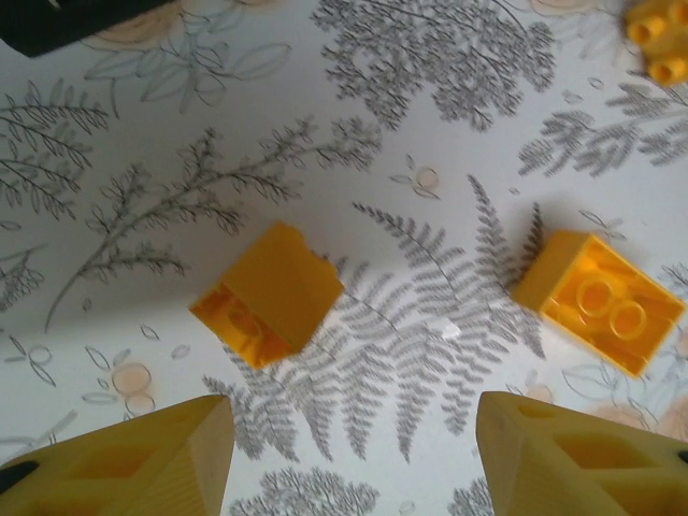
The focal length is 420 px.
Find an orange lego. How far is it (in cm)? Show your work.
Pixel: (578, 284)
Edge pixels: (538, 256), (661, 341)
Apparent span = √((661 − 538)² + (341 − 256)²) = 150 px
Actual span ≈ 5.1 cm
Distance from the camera = focal length × actual span ÷ apparent span = 420 × 5.1 ÷ 150 = 14.3 cm
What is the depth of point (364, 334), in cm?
15.5
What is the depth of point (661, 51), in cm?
14.5
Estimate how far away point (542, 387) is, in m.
0.168
